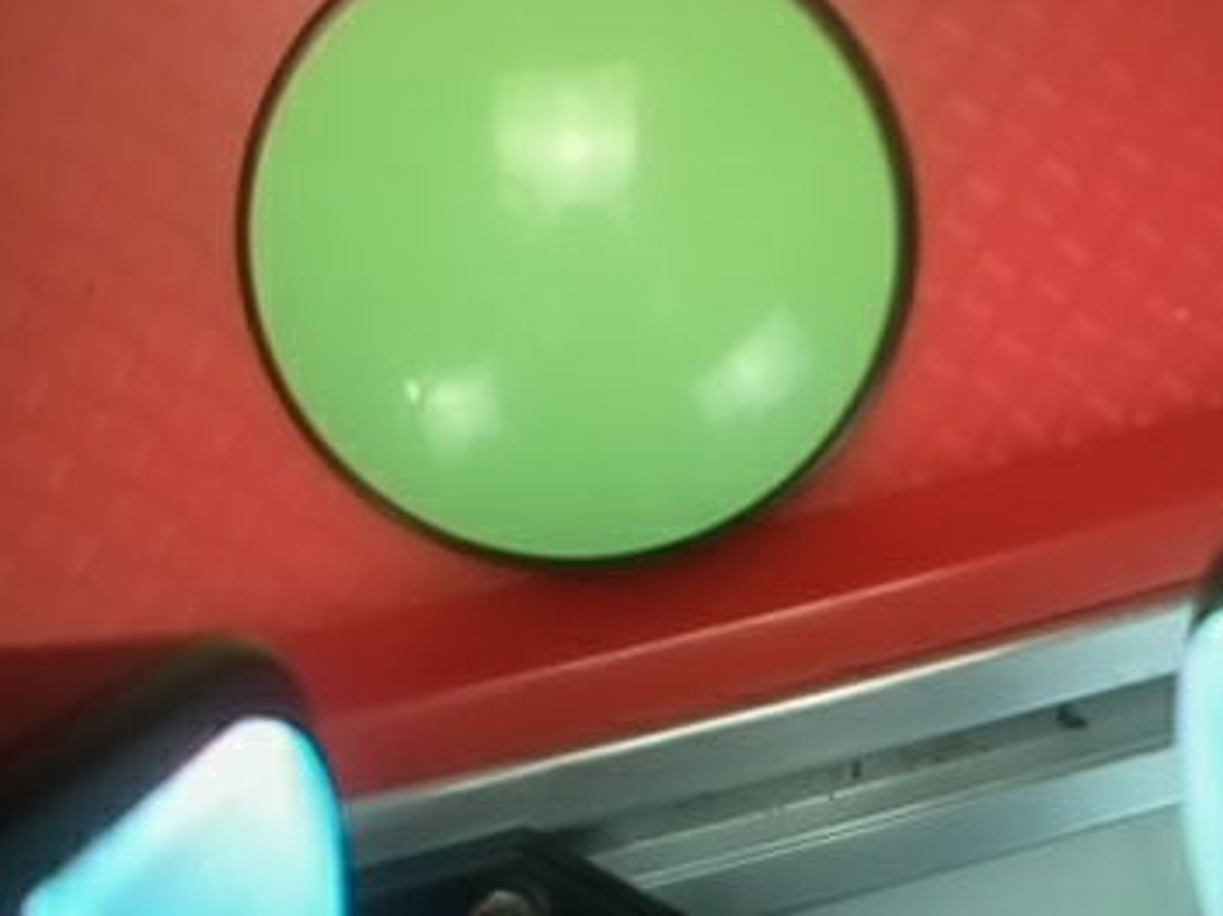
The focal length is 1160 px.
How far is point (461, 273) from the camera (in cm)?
12.3
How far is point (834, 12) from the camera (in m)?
0.145
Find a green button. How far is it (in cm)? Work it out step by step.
Location: (576, 221)
Edge pixels: (245, 229), (907, 229)
Size in pixels = 907 - 245 = 662 px
Physical size: about 7.2 cm
Distance from the camera = focal length * physical size / size in pixels = 1160 * 7.2 / 662 = 12.6 cm
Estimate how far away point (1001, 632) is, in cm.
15.4
